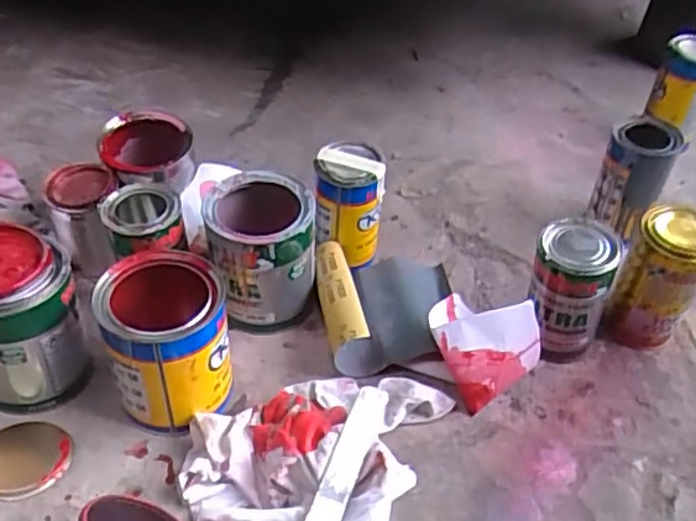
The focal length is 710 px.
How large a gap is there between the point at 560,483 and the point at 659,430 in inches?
4.65

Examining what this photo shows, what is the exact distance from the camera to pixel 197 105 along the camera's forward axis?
96.3 cm

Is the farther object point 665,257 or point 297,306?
point 297,306

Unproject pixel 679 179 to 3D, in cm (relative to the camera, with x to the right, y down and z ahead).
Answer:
(41.2, -10.0, 89.7)

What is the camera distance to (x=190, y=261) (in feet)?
1.983

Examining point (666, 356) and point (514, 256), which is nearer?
point (666, 356)

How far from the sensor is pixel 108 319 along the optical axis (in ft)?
1.792

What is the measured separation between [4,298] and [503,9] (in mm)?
1007

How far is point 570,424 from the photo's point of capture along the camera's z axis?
0.654 meters

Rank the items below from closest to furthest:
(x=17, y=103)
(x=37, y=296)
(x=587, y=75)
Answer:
(x=37, y=296)
(x=17, y=103)
(x=587, y=75)

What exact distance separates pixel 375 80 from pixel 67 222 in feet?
1.664

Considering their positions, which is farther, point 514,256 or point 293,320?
point 514,256

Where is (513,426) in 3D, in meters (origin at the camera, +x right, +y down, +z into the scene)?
(0.152, 0.153, 0.645)

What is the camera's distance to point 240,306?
69.0cm

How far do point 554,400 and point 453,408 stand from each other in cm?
10.1

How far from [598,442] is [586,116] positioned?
0.546 metres

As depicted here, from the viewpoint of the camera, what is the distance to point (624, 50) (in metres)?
1.087

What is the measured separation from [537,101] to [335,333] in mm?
553

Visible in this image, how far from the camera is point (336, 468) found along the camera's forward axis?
0.532m

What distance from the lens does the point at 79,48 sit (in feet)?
3.426

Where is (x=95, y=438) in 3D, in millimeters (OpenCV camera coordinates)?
(-222, 158, 614)

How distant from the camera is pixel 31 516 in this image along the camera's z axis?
1.778ft

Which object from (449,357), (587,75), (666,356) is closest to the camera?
(449,357)
